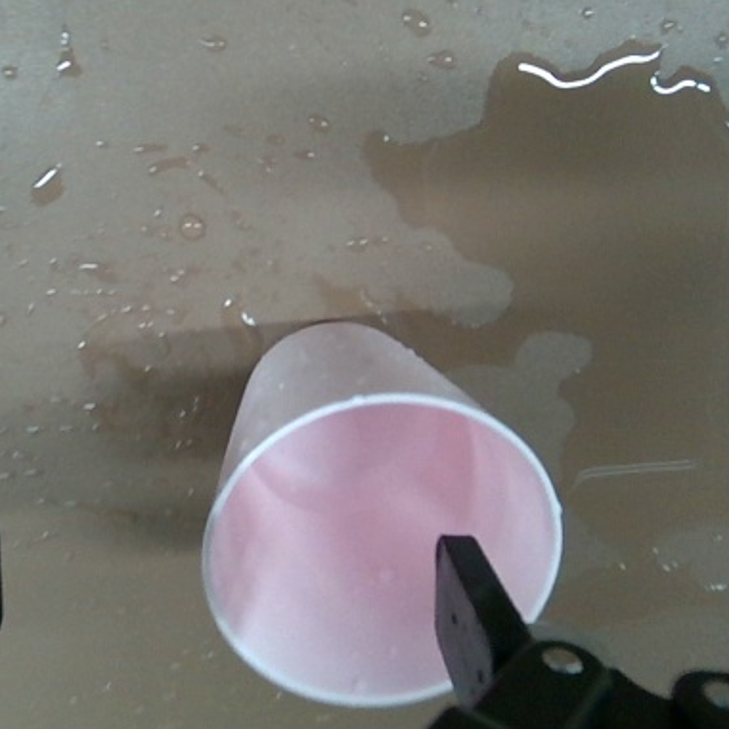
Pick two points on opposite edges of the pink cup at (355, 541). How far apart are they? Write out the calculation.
Real size ≈ 7.8 cm
Edge pixels: (254, 669), (470, 398)
Size in the image = √((470 - 254)² + (669 - 398)²) = 347 px
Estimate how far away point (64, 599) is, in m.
0.256
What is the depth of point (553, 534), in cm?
15.9
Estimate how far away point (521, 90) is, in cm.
21.5
